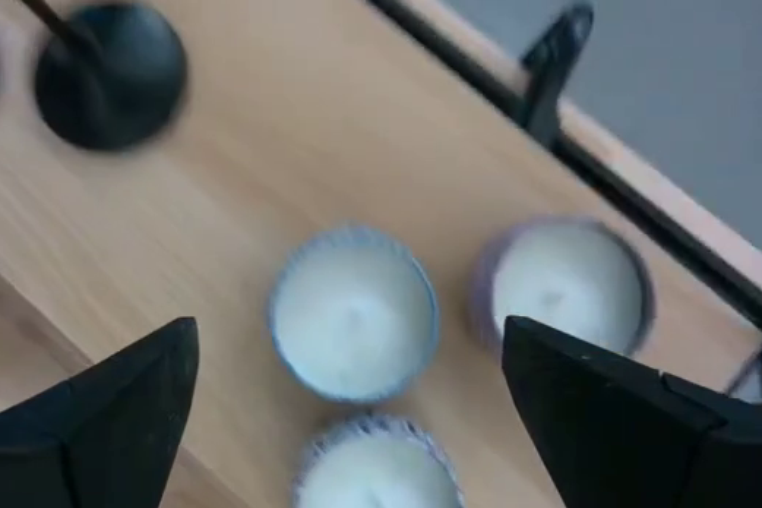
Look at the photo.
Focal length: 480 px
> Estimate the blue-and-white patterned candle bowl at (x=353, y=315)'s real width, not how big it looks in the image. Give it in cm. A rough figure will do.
I'd put it at 6 centimetres.
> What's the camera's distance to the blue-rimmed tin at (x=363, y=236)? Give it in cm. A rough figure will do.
Estimated at 17 centimetres.
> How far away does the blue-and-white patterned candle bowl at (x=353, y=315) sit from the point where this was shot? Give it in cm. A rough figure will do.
Somewhere near 18 centimetres.
